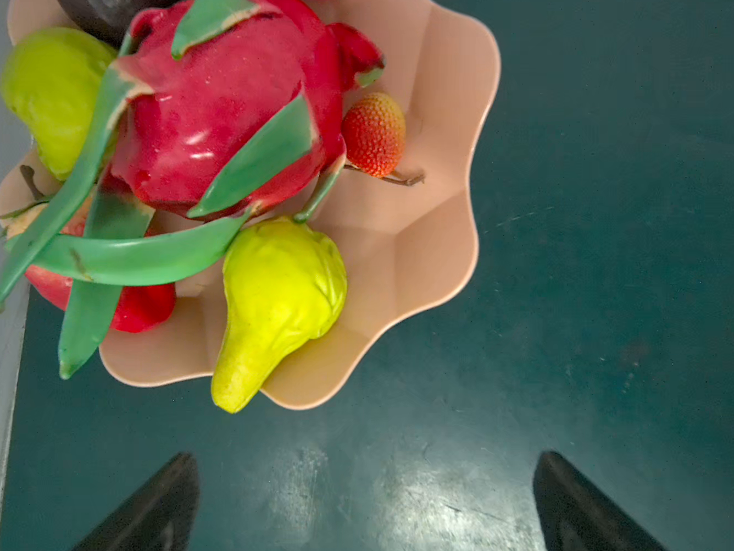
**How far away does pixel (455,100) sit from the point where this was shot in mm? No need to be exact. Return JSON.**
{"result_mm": 188}

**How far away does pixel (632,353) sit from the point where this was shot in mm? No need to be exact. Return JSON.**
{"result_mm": 245}

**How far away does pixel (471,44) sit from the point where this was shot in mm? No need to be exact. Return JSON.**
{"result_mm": 177}

